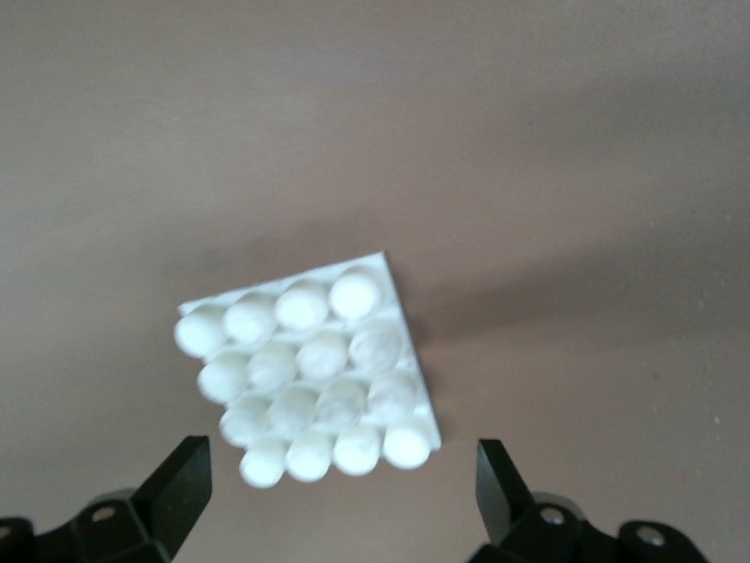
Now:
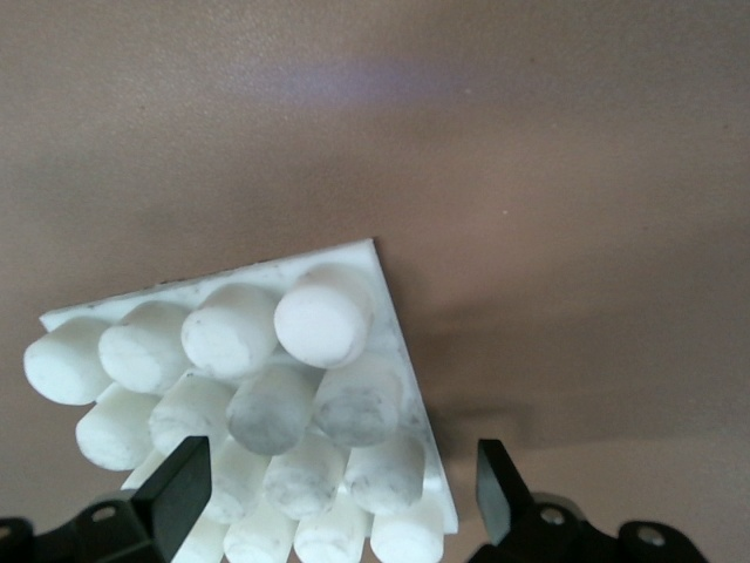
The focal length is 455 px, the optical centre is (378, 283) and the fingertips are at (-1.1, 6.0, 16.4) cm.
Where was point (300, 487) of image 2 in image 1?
[340, 404]
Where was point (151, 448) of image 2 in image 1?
[248, 384]
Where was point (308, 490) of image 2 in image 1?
[345, 407]
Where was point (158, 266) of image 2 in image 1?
[257, 271]
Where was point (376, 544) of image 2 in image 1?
[388, 446]
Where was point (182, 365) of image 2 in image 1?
[273, 326]
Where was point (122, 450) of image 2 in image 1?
[228, 387]
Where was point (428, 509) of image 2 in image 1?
[420, 423]
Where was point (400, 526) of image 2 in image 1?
[402, 431]
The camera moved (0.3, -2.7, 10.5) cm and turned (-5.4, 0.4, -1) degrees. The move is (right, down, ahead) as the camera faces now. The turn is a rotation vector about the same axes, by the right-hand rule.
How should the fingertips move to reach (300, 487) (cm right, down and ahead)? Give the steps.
Match in image 1: (340, 404)
Lens distortion: small
Corrected for the turn = (340, 404) rotated by (5.4, -0.4, 1) degrees = (336, 358)
Parallax in y = 358 - 487 = -129 px
Pixels from centre = 358 - 283 = 75 px
Depth = (focal length × move down - pixels from centre × move ahead) / parallax = (455 × (-2.7) - 75 × 10.5) / (-129) = (-1228.5 - 787.5) / (-129) = -2016 / (-129) = 15.6 cm
Right of the camera = (x - centre x) × depth / focal length = (300 - 378) × 15.6 / 455 = -2.7 cm
Down from the camera = (y - centre y) × depth / focal length = (487 - 283) × 15.6 / 455 = 7.0 cm
From the fingertips = (right, down, depth) - fingertips = (-2.7, 7.0, 15.6) - (-1.1, 6.0, 16.4) = (-1.6, 1.0, -0.8) cm
If I closed now, would that point be between the fingertips? maybe
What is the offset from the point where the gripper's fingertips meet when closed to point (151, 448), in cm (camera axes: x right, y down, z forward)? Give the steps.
Match in image 1: (248, 384)
Lens distortion: small
Corrected for the turn = (248, 384) rotated by (5.4, -0.4, 1) degrees = (245, 338)
Parallax in y = 338 - 448 = -110 px
Pixels from centre = 338 - 283 = 55 px
Depth = (focal length × move down - pixels from centre × move ahead) / parallax = (455 × (-2.7) - 55 × 10.5) / (-110) = (-1228.5 - 577.5) / (-110) = -1806 / (-110) = 16.4 cm
Right of the camera = (x - centre x) × depth / focal length = (151 - 378) × 16.4 / 455 = -8.2 cm
Down from the camera = (y - centre y) × depth / focal length = (448 - 283) × 16.4 / 455 = 5.9 cm
From the fingertips = (right, down, depth) - fingertips = (-8.2, 5.9, 16.4) - (-1.1, 6.0, 16.4) = (-7.1, -0.1, 0.0) cm
If I closed now, would that point be between the fingertips? no
